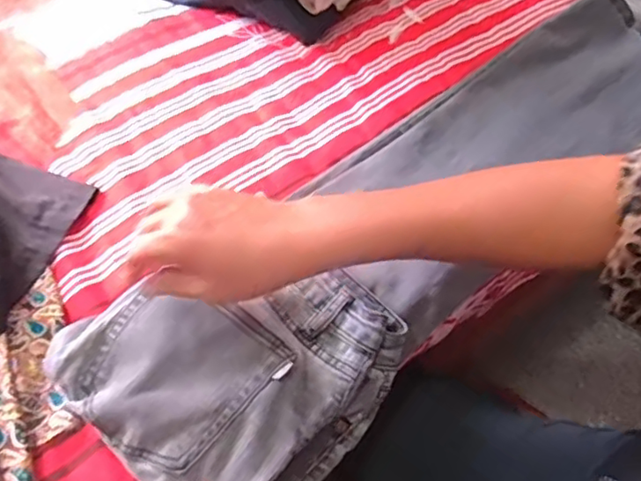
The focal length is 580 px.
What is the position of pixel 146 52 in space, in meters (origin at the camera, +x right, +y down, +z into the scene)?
(-0.192, -0.212, 0.687)

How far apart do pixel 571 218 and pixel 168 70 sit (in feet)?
1.613

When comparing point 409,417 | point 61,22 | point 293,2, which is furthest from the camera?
point 61,22

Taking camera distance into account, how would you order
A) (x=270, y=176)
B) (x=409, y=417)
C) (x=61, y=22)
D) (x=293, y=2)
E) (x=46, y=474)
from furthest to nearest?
(x=61, y=22) > (x=293, y=2) > (x=270, y=176) > (x=409, y=417) > (x=46, y=474)

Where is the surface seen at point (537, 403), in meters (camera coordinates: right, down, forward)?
(0.366, 0.274, 0.936)

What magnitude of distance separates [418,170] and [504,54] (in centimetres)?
18.7

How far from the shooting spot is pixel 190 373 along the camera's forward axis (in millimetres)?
446

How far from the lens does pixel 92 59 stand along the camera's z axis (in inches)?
27.10

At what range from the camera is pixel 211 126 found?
0.631 metres

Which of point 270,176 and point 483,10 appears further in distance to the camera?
point 483,10

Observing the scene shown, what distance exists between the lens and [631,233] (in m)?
0.336

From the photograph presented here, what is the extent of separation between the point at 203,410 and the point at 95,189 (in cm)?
27.5

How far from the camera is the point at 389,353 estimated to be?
493 millimetres

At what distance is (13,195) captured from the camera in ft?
1.925

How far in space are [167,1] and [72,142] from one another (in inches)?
8.98

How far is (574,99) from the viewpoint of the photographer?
62.3 centimetres

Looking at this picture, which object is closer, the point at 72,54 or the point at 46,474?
the point at 46,474

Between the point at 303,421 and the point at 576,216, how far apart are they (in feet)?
0.812

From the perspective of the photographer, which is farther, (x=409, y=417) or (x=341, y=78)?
(x=341, y=78)

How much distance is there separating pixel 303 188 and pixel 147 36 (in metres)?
0.281

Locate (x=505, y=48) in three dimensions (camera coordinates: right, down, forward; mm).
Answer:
(212, -219, 644)

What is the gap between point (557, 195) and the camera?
0.353m

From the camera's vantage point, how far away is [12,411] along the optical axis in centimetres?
48.6
